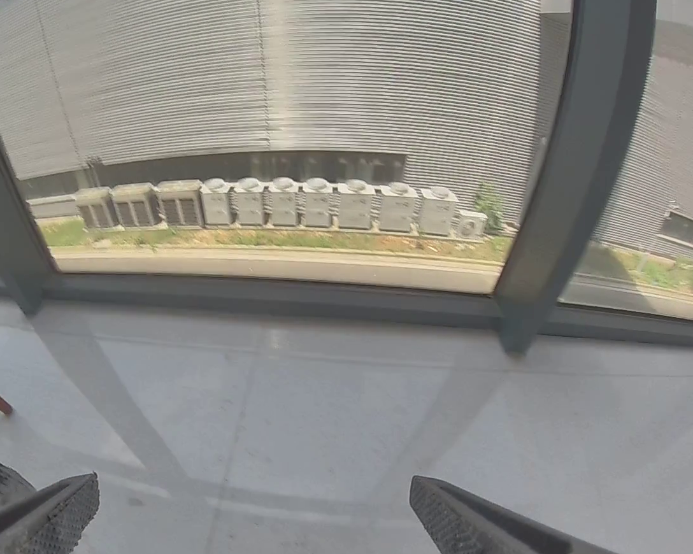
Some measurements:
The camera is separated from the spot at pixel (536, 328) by 28.8 inches.
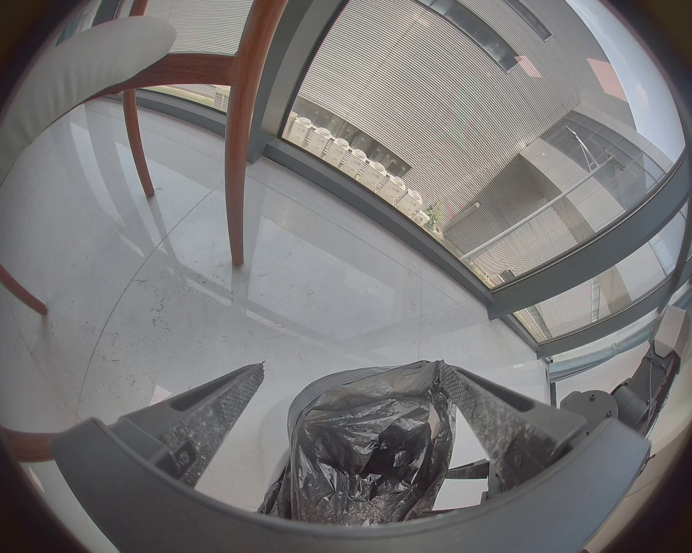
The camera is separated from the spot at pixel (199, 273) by 12.6 inches.
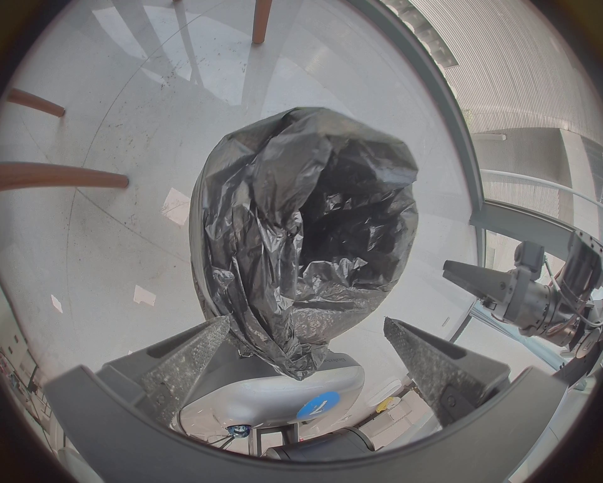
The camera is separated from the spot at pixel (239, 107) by 9.6 inches.
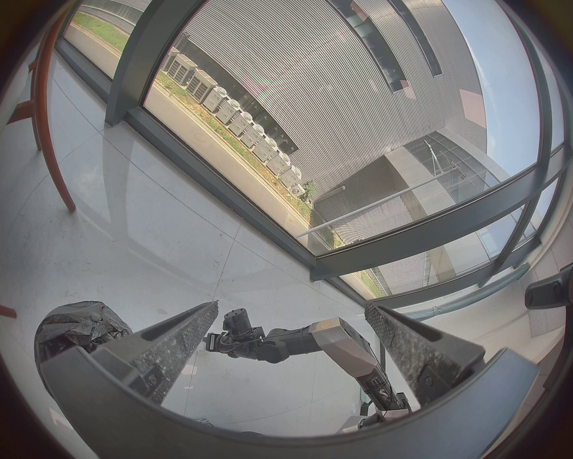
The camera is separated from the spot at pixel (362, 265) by 34.0 inches.
